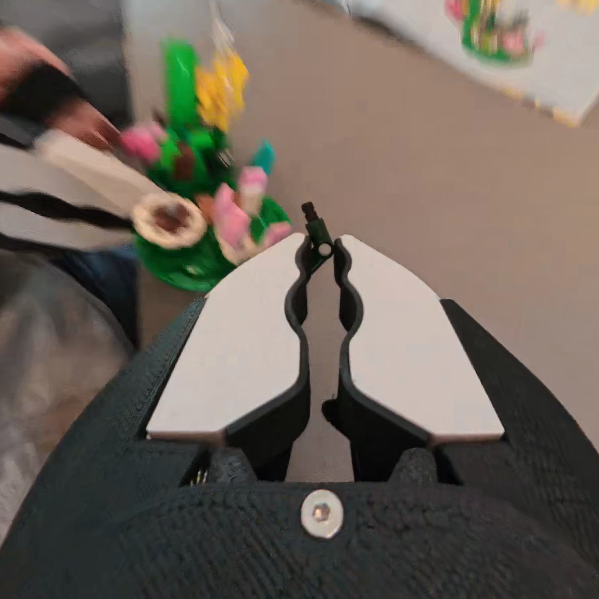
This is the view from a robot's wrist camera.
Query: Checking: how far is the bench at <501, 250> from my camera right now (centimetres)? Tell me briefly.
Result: Maybe 20.3 cm.
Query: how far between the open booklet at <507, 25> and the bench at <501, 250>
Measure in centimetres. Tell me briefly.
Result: About 17.8 cm apart.
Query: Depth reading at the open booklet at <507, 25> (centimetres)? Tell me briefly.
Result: Looks like 23.4 cm.
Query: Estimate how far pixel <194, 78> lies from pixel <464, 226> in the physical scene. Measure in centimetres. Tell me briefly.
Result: Looks like 16.9 cm.
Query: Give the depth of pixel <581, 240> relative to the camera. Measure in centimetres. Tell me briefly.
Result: Around 19.4 cm.
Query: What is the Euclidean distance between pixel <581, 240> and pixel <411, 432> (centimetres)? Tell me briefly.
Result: Best guess: 19.9 cm.
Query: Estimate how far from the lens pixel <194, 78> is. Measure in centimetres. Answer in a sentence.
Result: The depth is 16.7 cm.
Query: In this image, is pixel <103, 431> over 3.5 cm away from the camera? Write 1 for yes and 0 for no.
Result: 1
